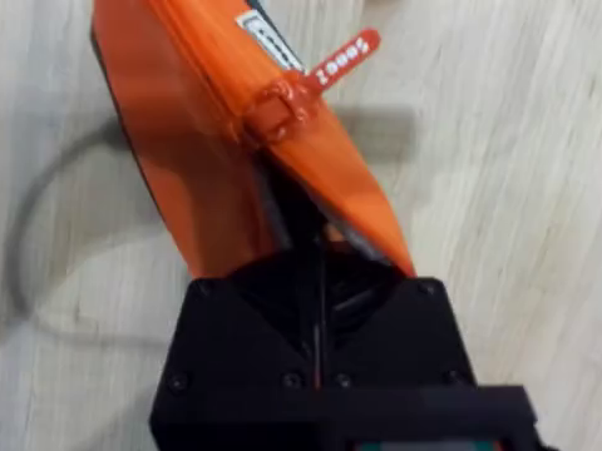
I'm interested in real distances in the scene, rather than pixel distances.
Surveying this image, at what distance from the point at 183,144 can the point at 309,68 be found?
0.086m

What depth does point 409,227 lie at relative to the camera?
0.897ft

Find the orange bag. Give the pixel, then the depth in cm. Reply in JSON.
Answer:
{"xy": [207, 149], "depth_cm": 19.3}

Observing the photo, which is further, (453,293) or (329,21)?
(453,293)

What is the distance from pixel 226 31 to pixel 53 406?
0.234 m

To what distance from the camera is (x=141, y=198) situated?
0.820 ft

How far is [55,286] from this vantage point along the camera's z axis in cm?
25.6

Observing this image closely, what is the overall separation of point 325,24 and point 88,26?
11.8cm

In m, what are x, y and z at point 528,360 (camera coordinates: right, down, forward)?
(0.155, 0.092, 0.309)

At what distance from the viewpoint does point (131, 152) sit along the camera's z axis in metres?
0.243

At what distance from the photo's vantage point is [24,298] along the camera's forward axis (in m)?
0.255

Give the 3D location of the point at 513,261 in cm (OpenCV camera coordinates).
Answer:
(13.5, 2.3, 28.9)

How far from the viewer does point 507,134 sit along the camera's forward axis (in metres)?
0.267

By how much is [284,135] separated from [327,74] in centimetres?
3.1

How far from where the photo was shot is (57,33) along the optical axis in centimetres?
22.4

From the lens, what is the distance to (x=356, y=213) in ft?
0.585

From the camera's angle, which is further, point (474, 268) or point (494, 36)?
point (474, 268)

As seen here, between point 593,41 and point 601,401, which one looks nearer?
point 593,41
